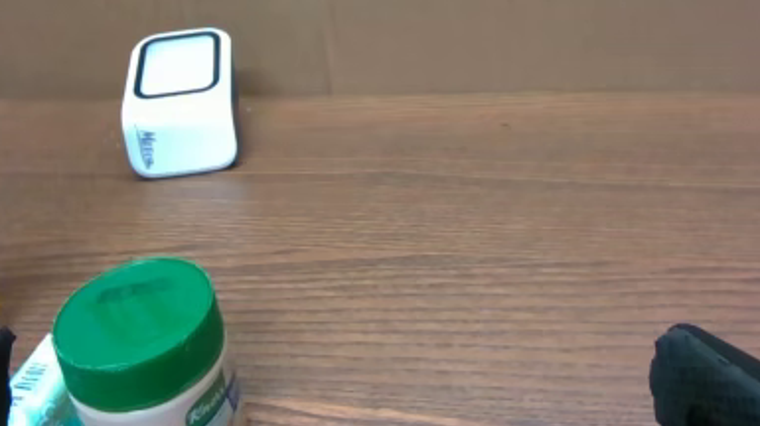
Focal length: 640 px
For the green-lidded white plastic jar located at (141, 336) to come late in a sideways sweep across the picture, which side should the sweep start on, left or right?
right
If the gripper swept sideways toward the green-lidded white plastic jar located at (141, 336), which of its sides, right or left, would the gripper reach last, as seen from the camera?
left
